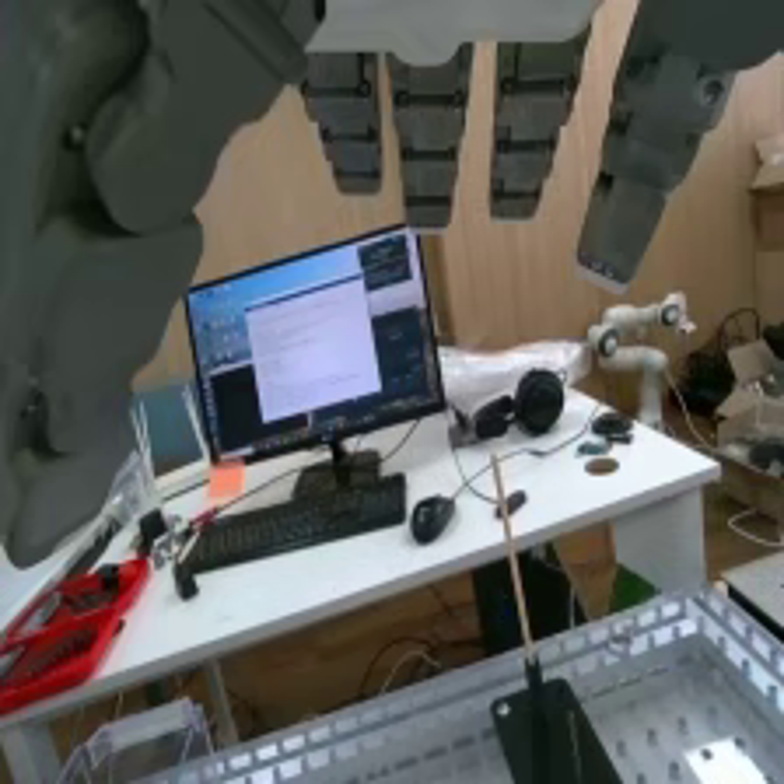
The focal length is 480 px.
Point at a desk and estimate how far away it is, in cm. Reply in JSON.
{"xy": [418, 561], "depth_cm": 74.5}
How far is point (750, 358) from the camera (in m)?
2.234
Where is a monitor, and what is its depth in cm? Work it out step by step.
Position in the image: (316, 341)
Opposite edges: (196, 377), (427, 320)
Apparent span = sqrt((427 - 196)^2 + (377 - 320)^2) = 238 px
Actual span: about 51.9 cm
Distance from the camera = focal length * actual span / apparent span = 480 * 51.9 / 238 = 104.7 cm
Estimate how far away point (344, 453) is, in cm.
115.0
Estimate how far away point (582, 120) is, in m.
2.458
